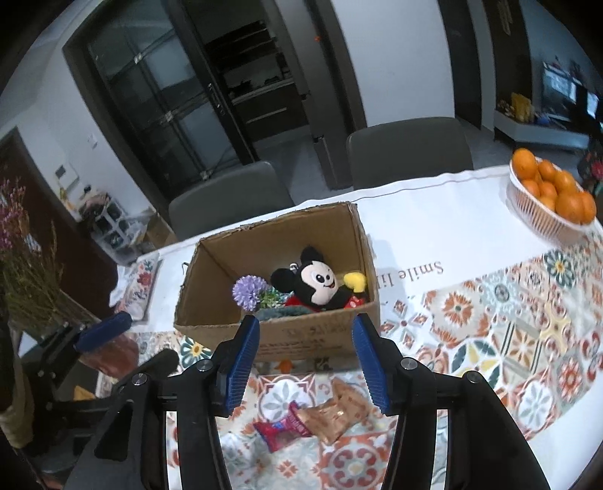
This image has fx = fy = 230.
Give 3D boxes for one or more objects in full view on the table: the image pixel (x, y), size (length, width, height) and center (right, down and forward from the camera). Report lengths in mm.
brown snack package: [328, 421], [82, 62, 38], [42, 210, 235] mm
red snack package: [277, 435], [72, 50, 34], [-26, 243, 237] mm

